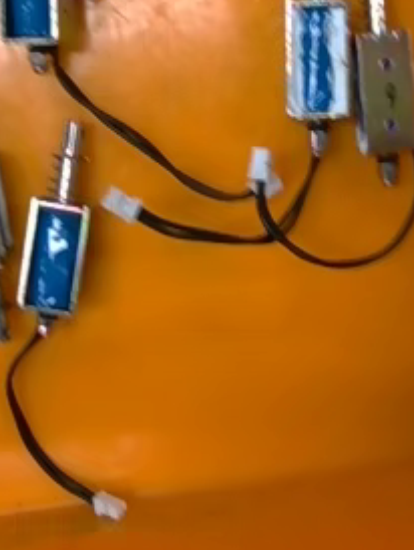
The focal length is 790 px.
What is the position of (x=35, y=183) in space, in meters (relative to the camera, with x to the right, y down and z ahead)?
(-0.048, -0.026, 0.220)

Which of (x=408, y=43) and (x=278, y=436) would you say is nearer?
(x=408, y=43)

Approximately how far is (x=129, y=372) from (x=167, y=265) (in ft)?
0.110

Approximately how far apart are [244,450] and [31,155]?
10.4cm

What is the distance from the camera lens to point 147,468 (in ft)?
0.774

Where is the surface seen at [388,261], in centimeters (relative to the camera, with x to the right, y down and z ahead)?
(5.1, -0.4, 22.0)

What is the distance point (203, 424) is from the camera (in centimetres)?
23.3

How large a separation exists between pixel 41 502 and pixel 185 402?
5.4 cm

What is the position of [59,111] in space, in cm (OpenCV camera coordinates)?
(-4.0, -4.5, 21.5)

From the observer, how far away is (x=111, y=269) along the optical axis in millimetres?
224

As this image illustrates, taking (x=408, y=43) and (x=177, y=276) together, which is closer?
(x=408, y=43)

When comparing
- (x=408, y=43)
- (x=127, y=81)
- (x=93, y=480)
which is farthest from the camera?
(x=93, y=480)

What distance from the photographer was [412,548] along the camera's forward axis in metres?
0.195

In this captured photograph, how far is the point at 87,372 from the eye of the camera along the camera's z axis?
0.231 metres

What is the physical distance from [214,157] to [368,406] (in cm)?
8.4

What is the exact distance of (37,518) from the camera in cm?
23.8

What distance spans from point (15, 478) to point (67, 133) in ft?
0.343

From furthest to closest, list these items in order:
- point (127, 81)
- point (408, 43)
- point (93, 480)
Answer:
point (93, 480)
point (127, 81)
point (408, 43)

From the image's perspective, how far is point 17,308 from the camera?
0.744ft

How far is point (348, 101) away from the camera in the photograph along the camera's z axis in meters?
0.195

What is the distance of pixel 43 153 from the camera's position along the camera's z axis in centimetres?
21.8

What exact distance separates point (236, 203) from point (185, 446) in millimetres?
73

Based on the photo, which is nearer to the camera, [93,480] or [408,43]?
[408,43]
